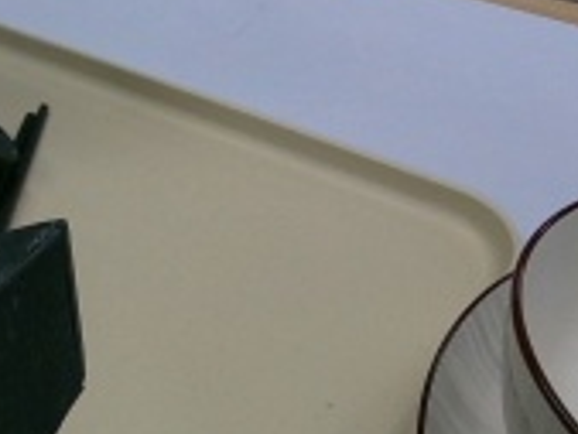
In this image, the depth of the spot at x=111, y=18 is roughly 0.43 m.
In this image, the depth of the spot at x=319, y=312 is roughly 0.24 m.
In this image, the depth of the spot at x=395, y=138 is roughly 0.33 m.
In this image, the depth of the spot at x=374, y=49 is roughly 0.40 m.
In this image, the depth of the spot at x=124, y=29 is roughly 0.42 m.
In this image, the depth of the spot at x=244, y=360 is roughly 0.22 m.
